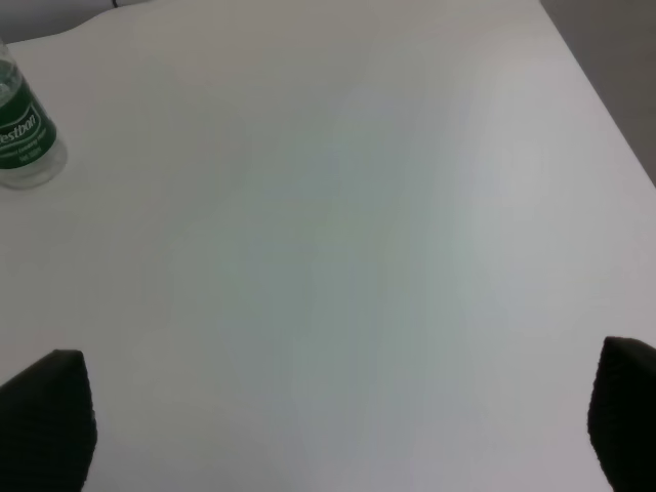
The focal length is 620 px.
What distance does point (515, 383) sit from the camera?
13.48 inches

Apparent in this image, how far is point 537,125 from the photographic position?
470 mm

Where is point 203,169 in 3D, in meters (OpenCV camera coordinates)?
(-0.088, -0.054, 0.435)

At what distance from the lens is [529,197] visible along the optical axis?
426mm

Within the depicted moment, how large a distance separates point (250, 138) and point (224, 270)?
11.8cm

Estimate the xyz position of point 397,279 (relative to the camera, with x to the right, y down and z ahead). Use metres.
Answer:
(0.041, 0.020, 0.382)

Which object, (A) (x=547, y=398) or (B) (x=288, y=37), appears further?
(B) (x=288, y=37)

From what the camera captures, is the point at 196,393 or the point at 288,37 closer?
the point at 196,393

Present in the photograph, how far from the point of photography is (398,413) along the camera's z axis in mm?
330

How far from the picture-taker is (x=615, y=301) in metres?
0.376

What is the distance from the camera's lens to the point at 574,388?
34.1 centimetres

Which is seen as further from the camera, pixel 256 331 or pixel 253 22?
pixel 253 22

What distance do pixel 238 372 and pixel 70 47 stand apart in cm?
33.3

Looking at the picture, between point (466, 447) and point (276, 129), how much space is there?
0.853 feet

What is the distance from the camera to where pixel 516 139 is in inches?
18.14

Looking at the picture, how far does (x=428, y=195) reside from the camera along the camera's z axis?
0.426m

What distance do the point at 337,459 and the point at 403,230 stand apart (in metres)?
0.156
